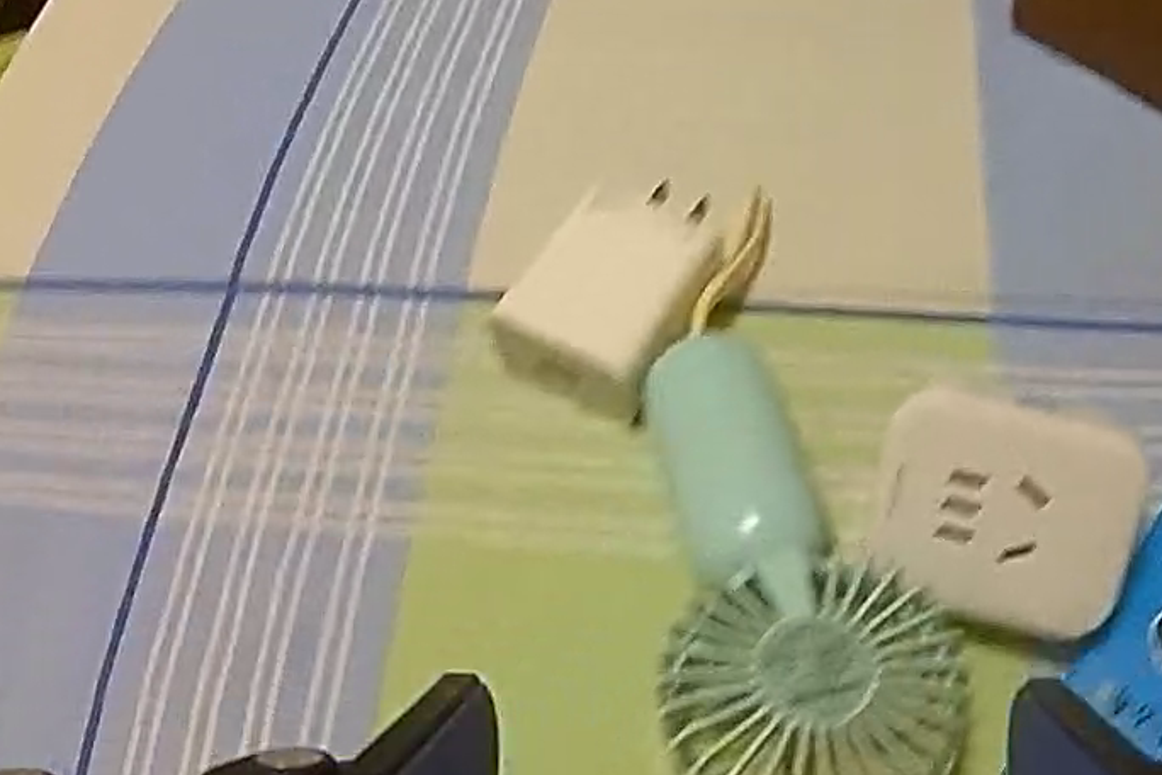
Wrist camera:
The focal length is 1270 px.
Which way, left or right, should the white plug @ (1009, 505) be dragged across the image to reach the plaid cloth @ (189, 468)?
Options: left | right
Answer:
left
Is the white plug too wide to grasp if the fingers open to 20 mm?
Options: No | Yes
Answer:
Yes
